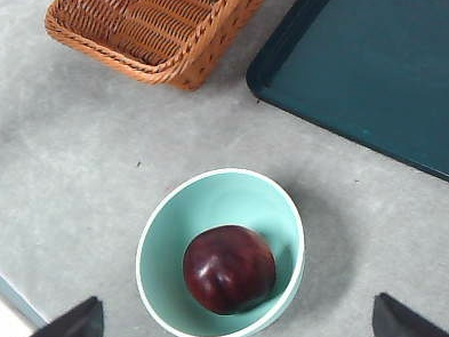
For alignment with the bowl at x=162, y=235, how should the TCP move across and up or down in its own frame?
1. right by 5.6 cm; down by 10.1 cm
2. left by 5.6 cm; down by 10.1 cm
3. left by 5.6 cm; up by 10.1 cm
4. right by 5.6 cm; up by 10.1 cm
2
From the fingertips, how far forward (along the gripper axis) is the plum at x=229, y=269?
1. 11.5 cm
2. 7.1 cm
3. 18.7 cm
3
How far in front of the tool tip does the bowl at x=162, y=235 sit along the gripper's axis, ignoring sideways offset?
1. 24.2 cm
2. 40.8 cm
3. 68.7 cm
1
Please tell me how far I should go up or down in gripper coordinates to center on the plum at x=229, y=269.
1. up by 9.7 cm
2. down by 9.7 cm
2
